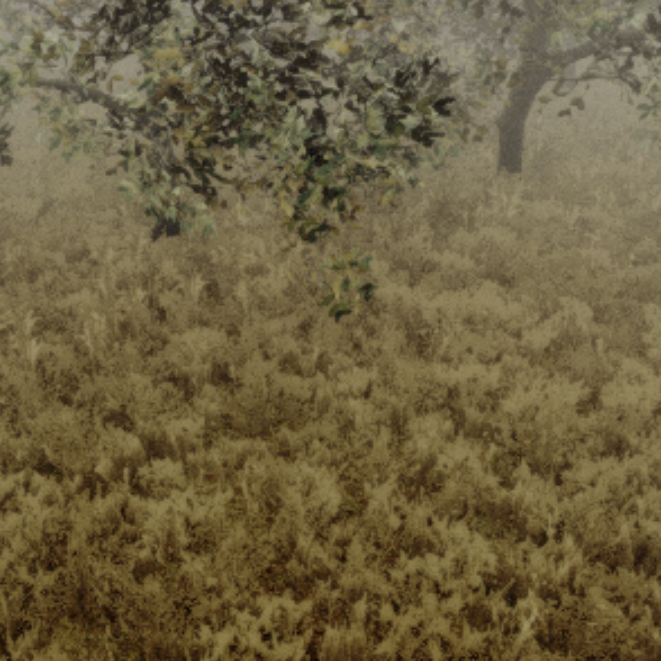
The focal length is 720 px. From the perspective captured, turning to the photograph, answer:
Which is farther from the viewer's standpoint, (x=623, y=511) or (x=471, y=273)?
(x=471, y=273)

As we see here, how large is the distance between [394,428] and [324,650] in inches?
109

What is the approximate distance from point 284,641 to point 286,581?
0.65 meters

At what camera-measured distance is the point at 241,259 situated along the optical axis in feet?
30.5

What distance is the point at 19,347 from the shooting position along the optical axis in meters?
7.17

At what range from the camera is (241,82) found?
5.88 metres

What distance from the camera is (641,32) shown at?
34.4ft

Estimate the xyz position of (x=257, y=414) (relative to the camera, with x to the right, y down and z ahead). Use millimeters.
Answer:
(-750, 764, 7110)

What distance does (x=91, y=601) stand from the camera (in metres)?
5.30

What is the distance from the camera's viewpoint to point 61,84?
8.97 meters

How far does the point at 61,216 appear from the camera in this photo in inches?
437

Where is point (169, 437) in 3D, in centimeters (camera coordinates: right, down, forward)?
(-150, 95, 666)

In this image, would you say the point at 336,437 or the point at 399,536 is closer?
the point at 399,536

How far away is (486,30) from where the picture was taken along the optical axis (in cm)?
1577

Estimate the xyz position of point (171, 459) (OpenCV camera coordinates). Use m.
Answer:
(-1.51, 1.16, 6.79)

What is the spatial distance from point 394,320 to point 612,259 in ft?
11.3

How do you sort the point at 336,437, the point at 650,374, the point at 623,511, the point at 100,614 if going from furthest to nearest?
1. the point at 650,374
2. the point at 336,437
3. the point at 623,511
4. the point at 100,614

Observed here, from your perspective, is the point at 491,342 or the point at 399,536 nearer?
the point at 399,536

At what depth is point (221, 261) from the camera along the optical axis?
942 centimetres

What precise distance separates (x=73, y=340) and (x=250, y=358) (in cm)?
204

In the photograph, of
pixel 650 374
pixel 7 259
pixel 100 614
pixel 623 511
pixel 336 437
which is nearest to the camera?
pixel 100 614

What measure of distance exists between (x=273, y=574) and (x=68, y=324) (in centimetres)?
372

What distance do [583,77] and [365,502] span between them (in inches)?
247
